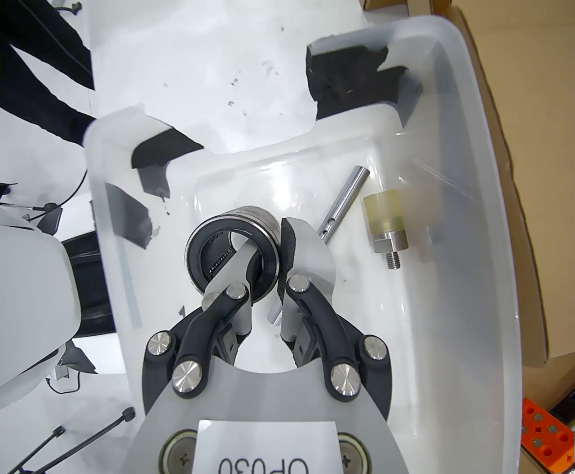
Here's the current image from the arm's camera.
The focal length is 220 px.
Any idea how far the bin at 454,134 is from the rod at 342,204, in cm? Measured in 3D, the distance from the bin at 454,134 to the rod at 342,204 is 9.3 cm.
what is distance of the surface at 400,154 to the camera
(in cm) The surface at 400,154 sits 17.0 cm from the camera.
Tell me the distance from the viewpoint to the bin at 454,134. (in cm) The bin at 454,134 lies at roughly 9.5 cm from the camera.
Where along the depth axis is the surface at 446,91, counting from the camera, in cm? The z-distance from the camera to the surface at 446,91 is 9.1 cm.
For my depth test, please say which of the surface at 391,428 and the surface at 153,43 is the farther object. In terms of distance to the camera, between the surface at 391,428 and the surface at 153,43 the larger belongs to the surface at 153,43.
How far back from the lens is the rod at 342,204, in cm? The camera is separated from the rod at 342,204 by 18.0 cm.
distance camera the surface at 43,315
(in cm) The surface at 43,315 is at a depth of 23.4 cm.
